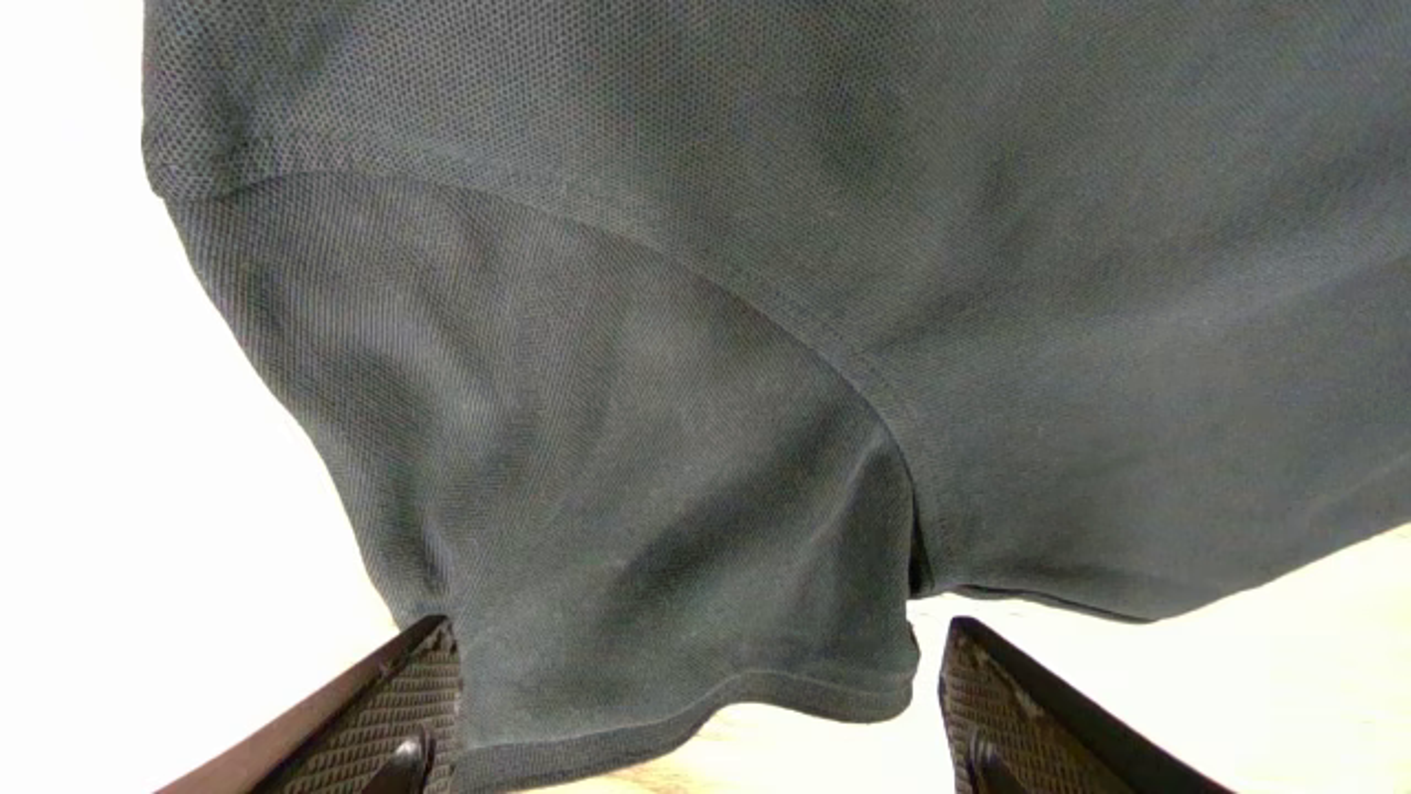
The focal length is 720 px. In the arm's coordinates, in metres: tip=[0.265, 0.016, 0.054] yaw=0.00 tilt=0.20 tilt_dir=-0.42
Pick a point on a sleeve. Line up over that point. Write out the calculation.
Sleeve: pixel (660, 442)
Going straight down, the gripper lands at: (643, 396)
Offset right in the picture ≈ 0.003 m
Offset up in the picture ≈ -0.012 m
Picture right, in the arm's axes = (cos(yaw), sin(yaw)) = (cos(0.00), sin(0.00)) = (1.000, 0.000)
Picture up, in the arm's axes = (-sin(yaw), cos(yaw)) = (0.000, 1.000)
Move = offset right × picture right + offset up × picture up = 0.003 × (1.000, 0.000) + (-0.012) × (0.000, 1.000) = (0.003, -0.012) m
New position = tip + move = (0.265, 0.016) + (0.003, -0.012) = (0.268, 0.004) m
Length of the move = √(0.003² + (-0.012)²) = 0.012 m
Already lined up (within 0.02 m)? 0.012 < 0.02, so yes
